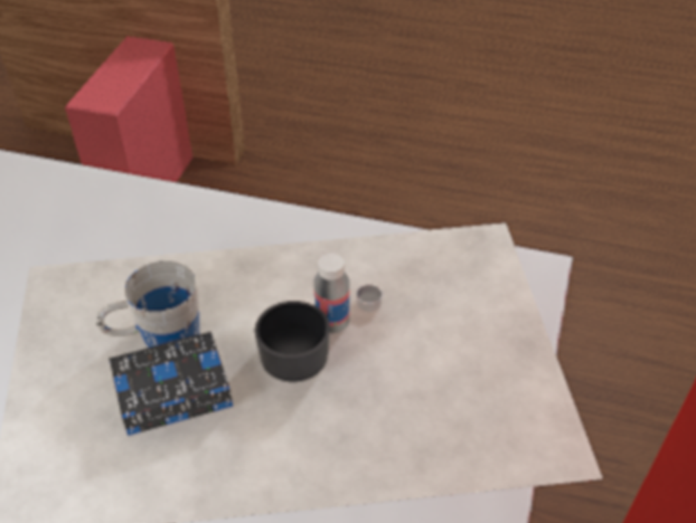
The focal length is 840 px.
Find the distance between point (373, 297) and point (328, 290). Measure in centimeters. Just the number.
10.5

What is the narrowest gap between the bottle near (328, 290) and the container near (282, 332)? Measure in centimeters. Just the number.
0.7

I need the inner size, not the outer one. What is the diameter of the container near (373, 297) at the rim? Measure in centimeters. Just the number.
3.1

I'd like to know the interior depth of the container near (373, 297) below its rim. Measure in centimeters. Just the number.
1.3

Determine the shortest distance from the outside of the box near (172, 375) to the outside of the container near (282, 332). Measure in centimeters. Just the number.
4.5

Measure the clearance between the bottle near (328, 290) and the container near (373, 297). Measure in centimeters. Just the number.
1.7

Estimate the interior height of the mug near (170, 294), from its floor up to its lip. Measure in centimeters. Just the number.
7.7

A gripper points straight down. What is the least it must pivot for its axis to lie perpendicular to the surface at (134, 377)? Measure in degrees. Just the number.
0

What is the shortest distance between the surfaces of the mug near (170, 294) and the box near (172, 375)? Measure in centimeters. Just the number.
0.9

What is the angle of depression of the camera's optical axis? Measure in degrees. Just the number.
44

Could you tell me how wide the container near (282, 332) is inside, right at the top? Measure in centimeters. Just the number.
8.0

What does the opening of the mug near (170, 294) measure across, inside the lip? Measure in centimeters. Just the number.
8.3

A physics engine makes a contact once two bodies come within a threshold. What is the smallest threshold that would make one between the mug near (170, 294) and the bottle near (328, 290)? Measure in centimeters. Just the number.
13.7

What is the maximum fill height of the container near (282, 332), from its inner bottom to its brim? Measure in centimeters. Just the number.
4.1

